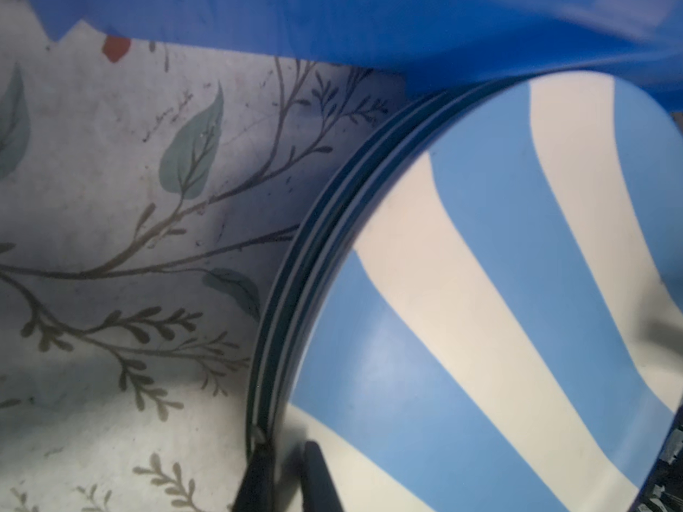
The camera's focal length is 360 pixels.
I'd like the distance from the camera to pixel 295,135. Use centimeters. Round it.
12 centimeters
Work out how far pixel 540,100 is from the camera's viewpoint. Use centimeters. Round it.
11 centimeters
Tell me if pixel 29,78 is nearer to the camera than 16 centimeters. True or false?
true
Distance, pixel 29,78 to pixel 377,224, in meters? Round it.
0.09 meters
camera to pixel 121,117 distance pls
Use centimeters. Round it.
9 centimeters
